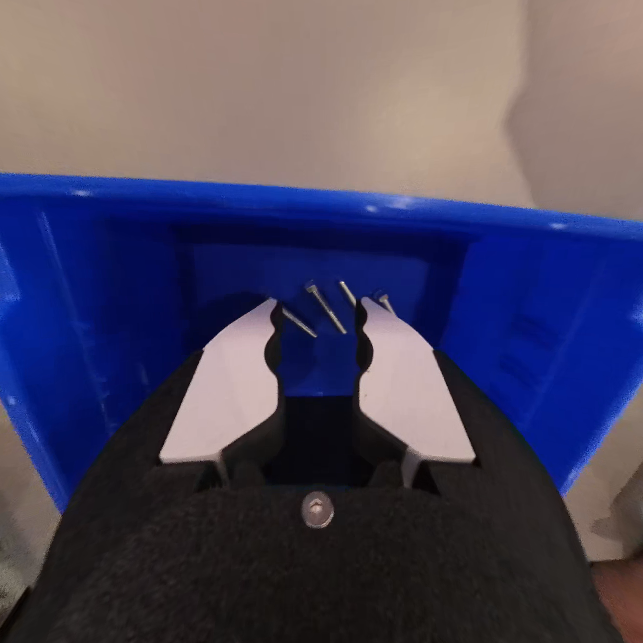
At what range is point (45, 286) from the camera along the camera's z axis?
0.083 m

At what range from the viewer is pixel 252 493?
0.051 m

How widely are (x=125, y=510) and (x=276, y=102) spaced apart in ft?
0.563

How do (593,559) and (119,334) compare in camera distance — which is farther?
(593,559)

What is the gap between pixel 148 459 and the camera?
61 mm

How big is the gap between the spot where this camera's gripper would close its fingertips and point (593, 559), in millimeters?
608

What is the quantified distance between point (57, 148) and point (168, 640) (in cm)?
19.8

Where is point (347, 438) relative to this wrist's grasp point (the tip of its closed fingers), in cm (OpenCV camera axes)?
(1.8, 8.7, 3.6)

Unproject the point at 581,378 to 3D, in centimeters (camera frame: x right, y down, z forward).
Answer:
(11.3, 2.5, 11.7)

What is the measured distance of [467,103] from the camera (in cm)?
14.6

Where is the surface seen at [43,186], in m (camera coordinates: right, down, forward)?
(-0.059, -0.029, 0.057)

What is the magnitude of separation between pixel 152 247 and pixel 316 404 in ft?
0.484

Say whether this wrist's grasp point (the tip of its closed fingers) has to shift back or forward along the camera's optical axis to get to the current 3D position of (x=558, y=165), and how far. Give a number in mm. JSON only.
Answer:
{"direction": "forward", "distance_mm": 21}

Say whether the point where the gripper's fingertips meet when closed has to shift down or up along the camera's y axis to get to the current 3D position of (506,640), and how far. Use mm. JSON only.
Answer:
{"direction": "down", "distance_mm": 52}

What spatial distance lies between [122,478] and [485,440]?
0.269 ft

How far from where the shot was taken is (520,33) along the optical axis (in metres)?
0.136

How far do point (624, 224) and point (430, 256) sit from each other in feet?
0.342

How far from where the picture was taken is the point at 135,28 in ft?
0.396

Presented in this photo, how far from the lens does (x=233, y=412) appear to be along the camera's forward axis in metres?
0.071

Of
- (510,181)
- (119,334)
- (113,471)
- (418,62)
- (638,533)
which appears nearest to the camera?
(113,471)

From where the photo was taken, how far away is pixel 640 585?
0.409 meters

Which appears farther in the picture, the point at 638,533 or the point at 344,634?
the point at 638,533

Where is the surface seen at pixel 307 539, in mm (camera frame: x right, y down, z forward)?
(-2, 37, 45)

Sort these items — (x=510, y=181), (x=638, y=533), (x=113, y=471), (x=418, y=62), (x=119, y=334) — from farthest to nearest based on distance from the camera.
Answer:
1. (x=638, y=533)
2. (x=510, y=181)
3. (x=418, y=62)
4. (x=119, y=334)
5. (x=113, y=471)

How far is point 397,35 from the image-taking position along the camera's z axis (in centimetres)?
13.2

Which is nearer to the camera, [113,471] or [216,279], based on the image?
[113,471]

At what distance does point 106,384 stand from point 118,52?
0.150m
